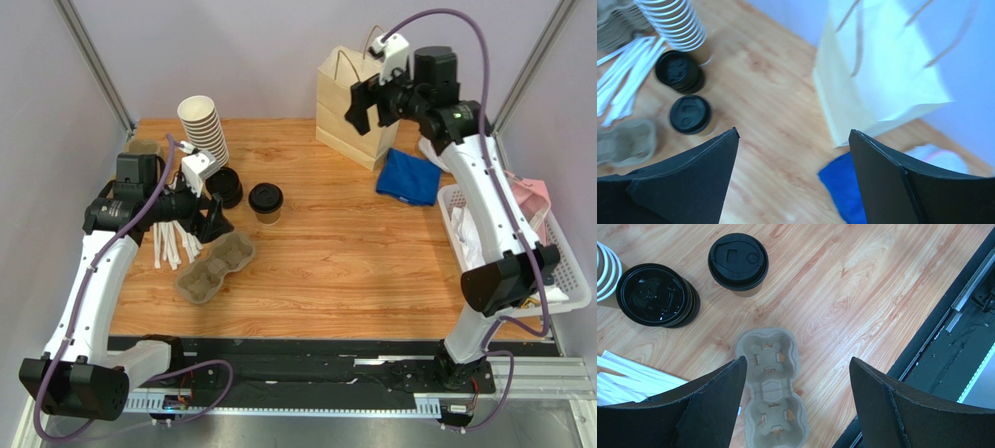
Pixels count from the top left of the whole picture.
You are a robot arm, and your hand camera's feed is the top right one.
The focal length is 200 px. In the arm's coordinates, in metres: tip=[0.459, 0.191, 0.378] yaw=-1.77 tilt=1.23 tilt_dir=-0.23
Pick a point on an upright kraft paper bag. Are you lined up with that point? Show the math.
Upright kraft paper bag: pixel (882, 79)
Where the gripper would land if lowered straight down: (782, 169)
Gap right in the image ≈ 0.137 m
Gap up in the image ≈ 0.108 m
Image right, in the arm's axes = (cos(yaw), sin(yaw)) = (cos(-1.77), sin(-1.77)) = (-0.198, -0.980)
Image up, in the arm's axes = (-sin(yaw), cos(yaw)) = (0.980, -0.198)
Move = gap right × image right + gap up × image up = 0.137 × (-0.198, -0.980) + 0.108 × (0.980, -0.198) = (0.079, -0.156) m
Goal = tip + move = (0.459, 0.191) + (0.079, -0.156) = (0.538, 0.035) m
Length of the move = √(0.079² + (-0.156)²) = 0.175 m
Lined up (within 0.02 m)? 0.175 ≥ 0.02, so no
